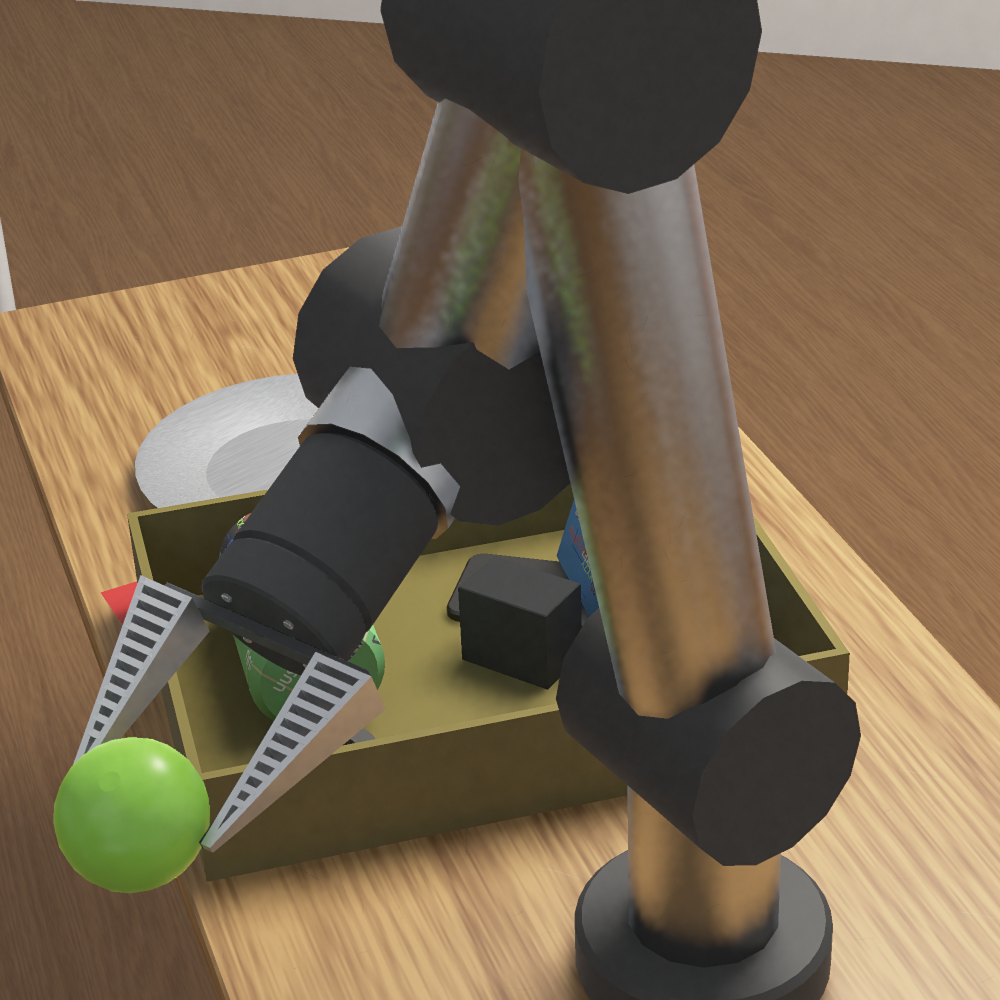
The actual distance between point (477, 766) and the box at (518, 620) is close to 0.14 metres.
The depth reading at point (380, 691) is 1.45 metres.
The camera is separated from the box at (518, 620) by 1.43 metres.
